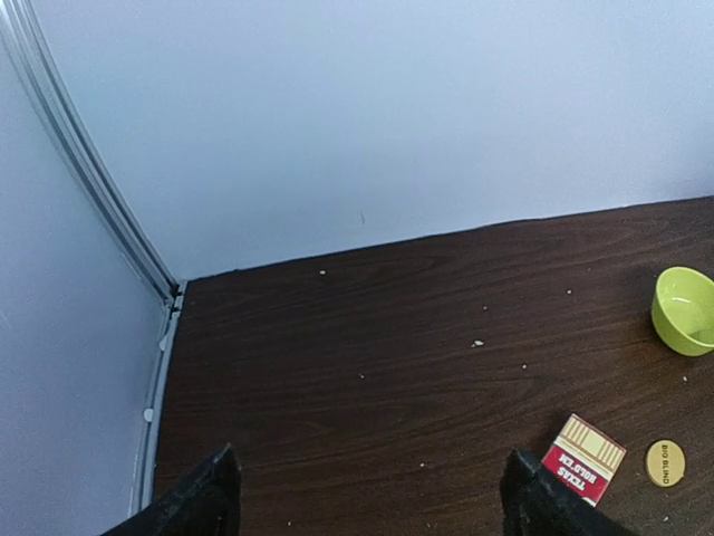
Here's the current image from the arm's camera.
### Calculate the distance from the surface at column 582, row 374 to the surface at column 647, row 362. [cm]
8.7 cm

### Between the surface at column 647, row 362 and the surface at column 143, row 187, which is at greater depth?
the surface at column 143, row 187

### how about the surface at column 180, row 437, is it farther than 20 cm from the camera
yes

